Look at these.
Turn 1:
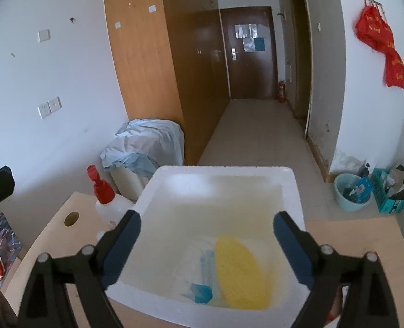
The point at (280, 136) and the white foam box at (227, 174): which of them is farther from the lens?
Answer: the point at (280, 136)
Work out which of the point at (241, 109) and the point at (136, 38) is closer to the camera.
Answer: the point at (136, 38)
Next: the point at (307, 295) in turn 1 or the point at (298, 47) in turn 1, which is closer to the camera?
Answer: the point at (307, 295) in turn 1
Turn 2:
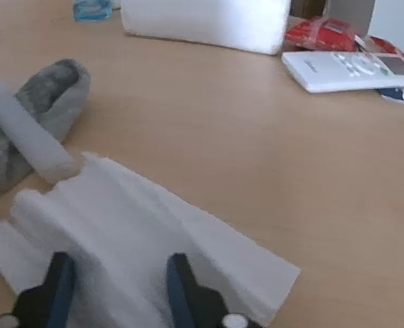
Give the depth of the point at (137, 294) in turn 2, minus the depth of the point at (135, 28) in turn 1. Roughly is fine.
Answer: -1.0 m
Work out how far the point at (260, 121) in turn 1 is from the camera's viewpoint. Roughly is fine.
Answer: 2.5 m
